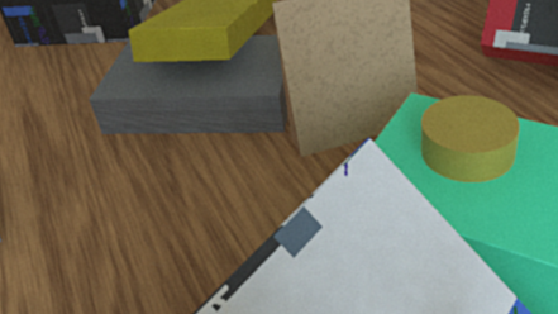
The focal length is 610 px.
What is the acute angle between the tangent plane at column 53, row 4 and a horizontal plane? 90 degrees
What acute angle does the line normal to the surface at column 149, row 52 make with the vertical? 74 degrees
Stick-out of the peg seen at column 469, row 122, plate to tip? 1.5cm
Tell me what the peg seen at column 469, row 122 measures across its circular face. 3.8cm
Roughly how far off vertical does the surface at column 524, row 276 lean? 0 degrees
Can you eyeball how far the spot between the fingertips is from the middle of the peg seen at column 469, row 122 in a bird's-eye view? 14.5cm
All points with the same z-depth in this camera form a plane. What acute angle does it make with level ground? 51 degrees
